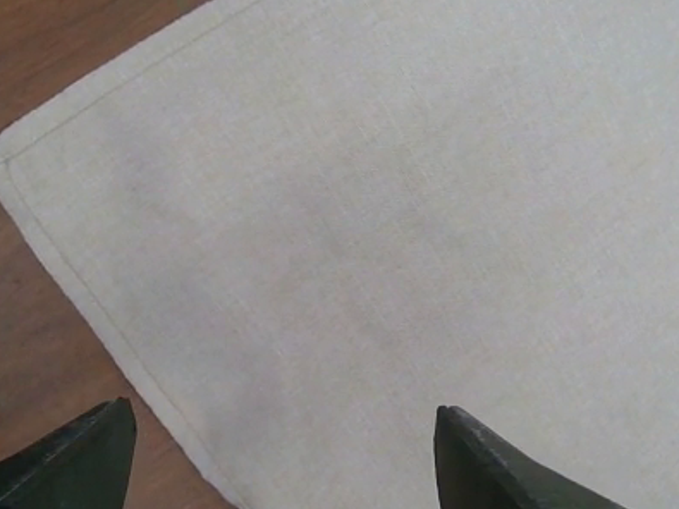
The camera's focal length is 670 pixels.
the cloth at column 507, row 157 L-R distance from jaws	9.8 cm right.
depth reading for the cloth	31.3 cm.
